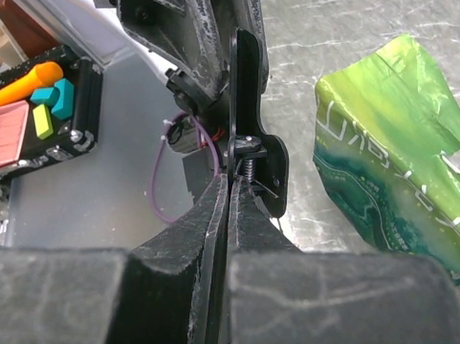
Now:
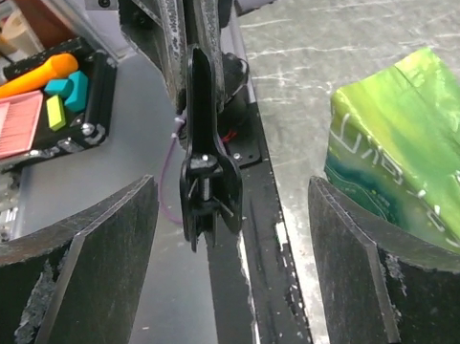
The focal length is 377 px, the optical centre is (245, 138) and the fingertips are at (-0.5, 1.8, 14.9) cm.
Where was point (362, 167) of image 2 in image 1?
[350, 154]
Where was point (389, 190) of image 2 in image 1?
[377, 175]
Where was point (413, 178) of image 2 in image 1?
[399, 159]
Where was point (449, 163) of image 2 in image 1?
[433, 145]
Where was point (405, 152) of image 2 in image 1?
[391, 135]
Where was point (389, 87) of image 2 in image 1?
[372, 74]
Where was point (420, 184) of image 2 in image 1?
[406, 166]
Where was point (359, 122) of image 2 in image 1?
[343, 109]
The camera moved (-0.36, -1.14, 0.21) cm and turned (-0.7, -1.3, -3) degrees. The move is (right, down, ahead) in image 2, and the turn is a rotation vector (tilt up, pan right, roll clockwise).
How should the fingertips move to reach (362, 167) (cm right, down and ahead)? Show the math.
Same point in image 1: (350, 154)
Lens distortion: small
With the camera's turn undone = (350, 154) rotated by (0.7, 1.3, 3) degrees = (358, 155)
Disparity in y = 155 - 167 = -12 px
Pixels from centre = 155 - 138 = 17 px
Depth = (focal length * move down - pixels from centre * move ahead) / disparity = (377 * (-1.14) - 17 * 0.21) / (-12) = (-429.78 - 3.57) / (-12) = -433.35 / (-12) = 36.1 cm
Right of the camera = (x - centre x) * depth / focal length = (362 - 245) * 36.1 / 377 = 11.2 cm
Down from the camera = (y - centre y) * depth / focal length = (167 - 138) * 36.1 / 377 = 2.8 cm
From the fingertips = (right, down, depth) - fingertips = (11.2, 2.8, 36.1) - (-0.5, 1.8, 14.9) = (11.7, 1.0, 21.2) cm
Would closing now pinch that exact spot? no
